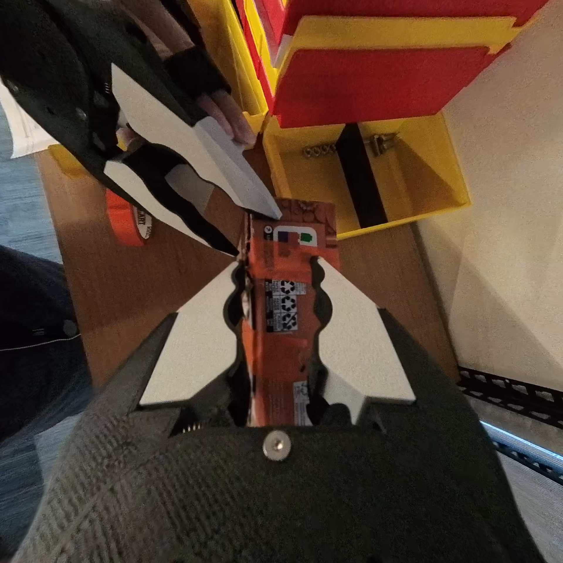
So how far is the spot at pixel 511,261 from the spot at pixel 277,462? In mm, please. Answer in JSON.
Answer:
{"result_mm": 469}
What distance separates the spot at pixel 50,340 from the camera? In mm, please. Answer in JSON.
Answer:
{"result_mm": 370}
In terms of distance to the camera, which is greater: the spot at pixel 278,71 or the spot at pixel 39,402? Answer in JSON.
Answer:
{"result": "spot at pixel 39,402"}
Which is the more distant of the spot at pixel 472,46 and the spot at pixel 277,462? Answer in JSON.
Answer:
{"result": "spot at pixel 472,46"}
